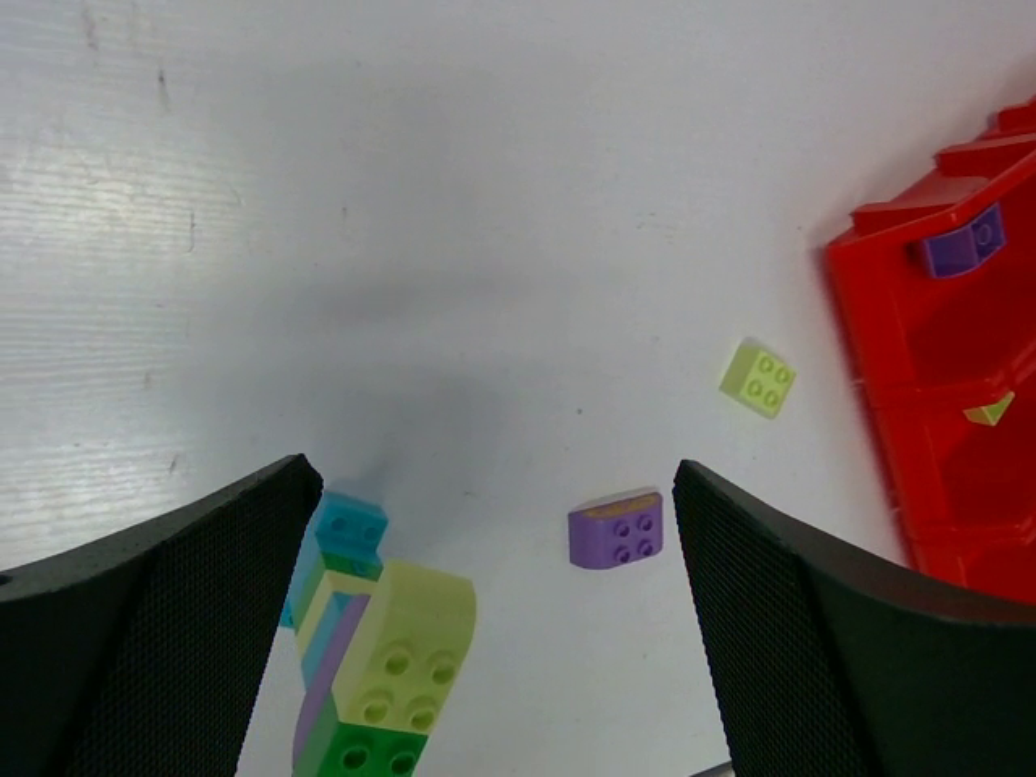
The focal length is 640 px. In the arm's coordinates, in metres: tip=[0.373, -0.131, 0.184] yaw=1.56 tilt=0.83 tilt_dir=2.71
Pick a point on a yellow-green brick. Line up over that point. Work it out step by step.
Yellow-green brick: at (756, 379)
Spot straight below the gripper: (360, 379)
Offset right in the picture ≈ 0.236 m
Offset up in the picture ≈ -0.007 m
Picture right, in the arm's axes = (cos(yaw), sin(yaw)) = (cos(1.56), sin(1.56)) = (0.011, 1.000)
Picture up, in the arm's axes = (-sin(yaw), cos(yaw)) = (-1.000, 0.011)
Move = offset right × picture right + offset up × picture up = 0.236 × (0.011, 1.000) + (-0.007) × (-1.000, 0.011) = (0.010, 0.236) m
New position = tip + move = (0.373, -0.131) + (0.010, 0.236) = (0.383, 0.105) m
Distance to move = √(0.010² + 0.236²) = 0.236 m
Lined up already (within 0.02 m)? 0.236 ≥ 0.02, so no
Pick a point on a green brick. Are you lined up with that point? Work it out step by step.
Green brick: at (340, 748)
Spot straight below the gripper: (360, 379)
Offset right in the picture ≈ -0.031 m
Offset up in the picture ≈ -0.096 m
Picture right, in the arm's axes = (cos(yaw), sin(yaw)) = (cos(1.56), sin(1.56)) = (0.011, 1.000)
Picture up, in the arm's axes = (-sin(yaw), cos(yaw)) = (-1.000, 0.011)
Move = offset right × picture right + offset up × picture up = -0.031 × (0.011, 1.000) + (-0.096) × (-1.000, 0.011) = (0.096, -0.032) m
New position = tip + move = (0.373, -0.131) + (0.096, -0.032) = (0.469, -0.163) m
Distance to move = √(0.096² + (-0.032)²) = 0.101 m
Lined up (within 0.02 m)? 0.101 ≥ 0.02, so no
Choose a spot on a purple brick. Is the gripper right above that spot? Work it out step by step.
Purple brick: at (612, 533)
Spot straight below the gripper: (360, 379)
Offset right in the picture ≈ 0.138 m
Offset up in the picture ≈ -0.093 m
Picture right, in the arm's axes = (cos(yaw), sin(yaw)) = (cos(1.56), sin(1.56)) = (0.011, 1.000)
Picture up, in the arm's axes = (-sin(yaw), cos(yaw)) = (-1.000, 0.011)
Move = offset right × picture right + offset up × picture up = 0.138 × (0.011, 1.000) + (-0.093) × (-1.000, 0.011) = (0.095, 0.137) m
New position = tip + move = (0.373, -0.131) + (0.095, 0.137) = (0.468, 0.006) m
Distance to move = √(0.095² + 0.137²) = 0.167 m
Lined up (within 0.02 m)? 0.167 ≥ 0.02, so no
